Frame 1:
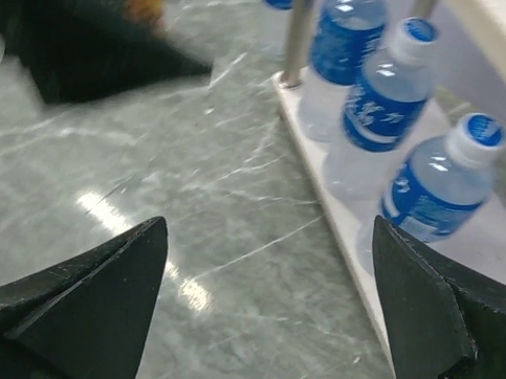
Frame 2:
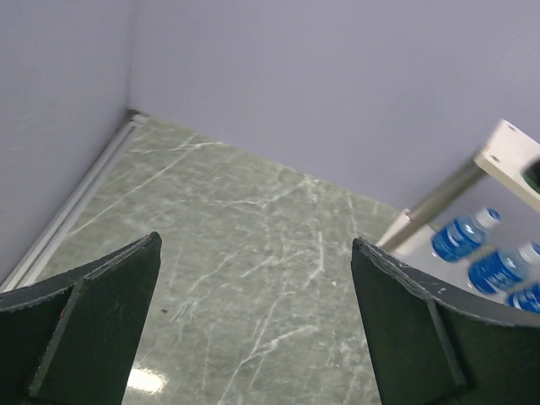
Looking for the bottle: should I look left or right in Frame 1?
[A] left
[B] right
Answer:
[B]
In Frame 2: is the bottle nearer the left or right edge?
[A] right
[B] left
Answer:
[A]
